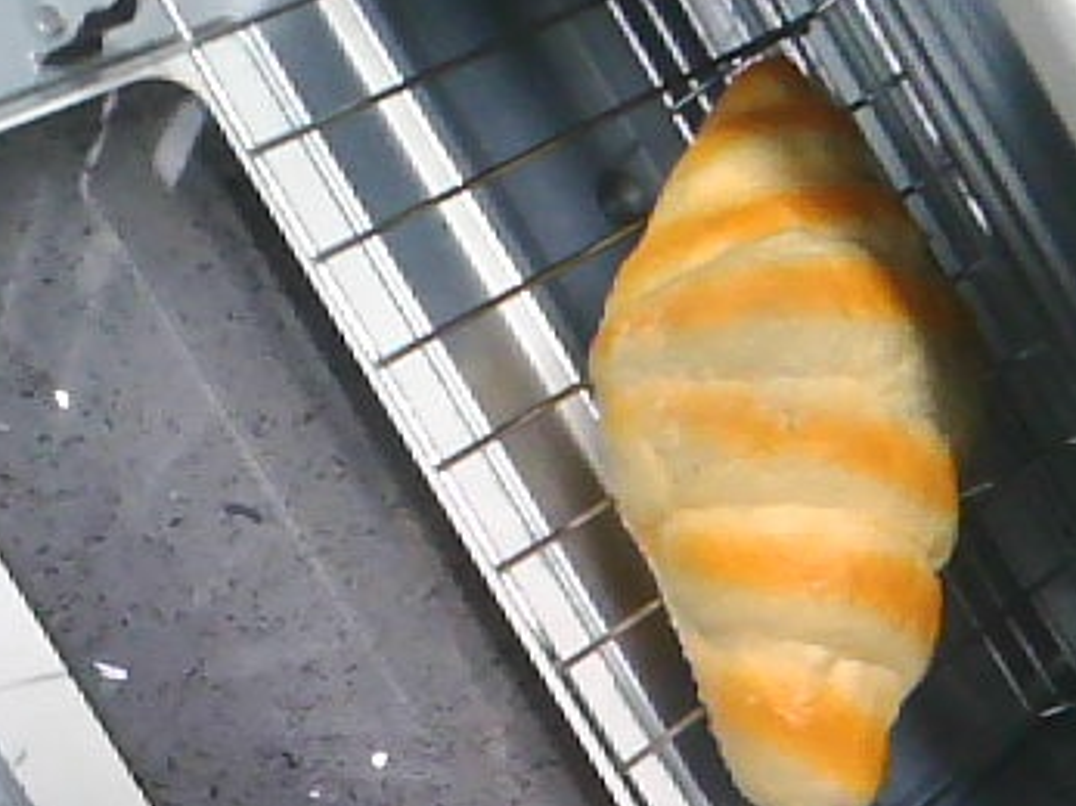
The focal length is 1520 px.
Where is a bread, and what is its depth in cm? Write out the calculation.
Pixel: (779, 358)
Edges: (625, 517), (968, 371)
Size in pixels = √((968 − 625)² + (517 − 371)²) = 373 px
Physical size ≈ 7.0 cm
Distance from the camera = focal length × physical size / size in pixels = 1520 × 7.0 / 373 = 28.5 cm
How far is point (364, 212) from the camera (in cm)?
33.9
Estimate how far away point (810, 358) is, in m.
0.28
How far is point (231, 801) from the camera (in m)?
0.34
